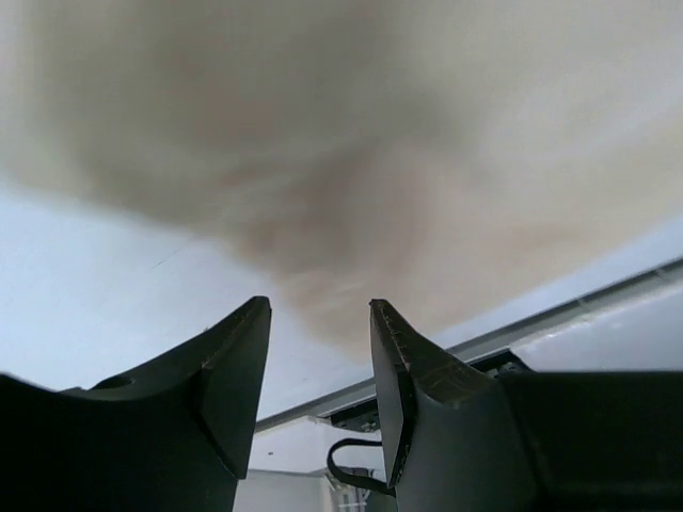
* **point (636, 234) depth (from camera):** 23 cm.
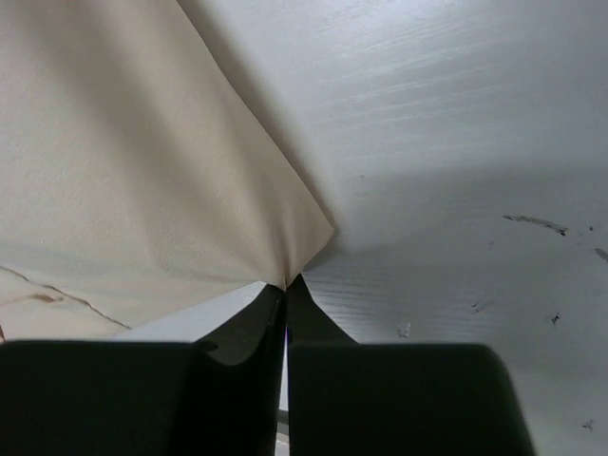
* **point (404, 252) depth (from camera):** 12 cm.
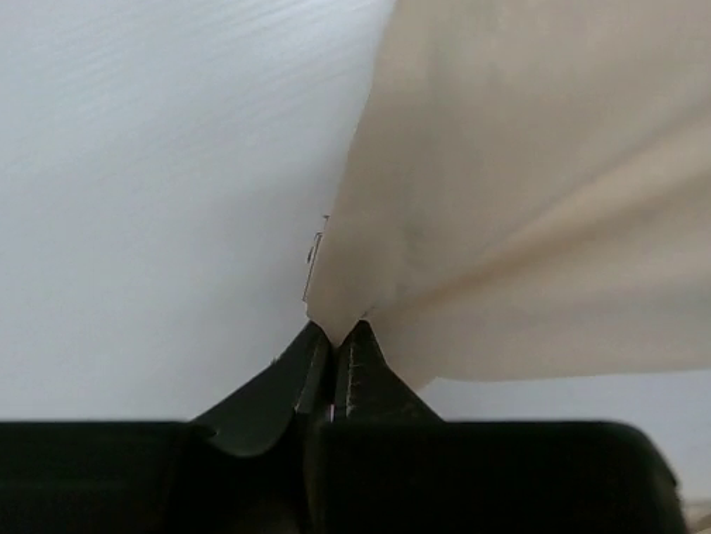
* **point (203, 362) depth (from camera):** 26 cm.
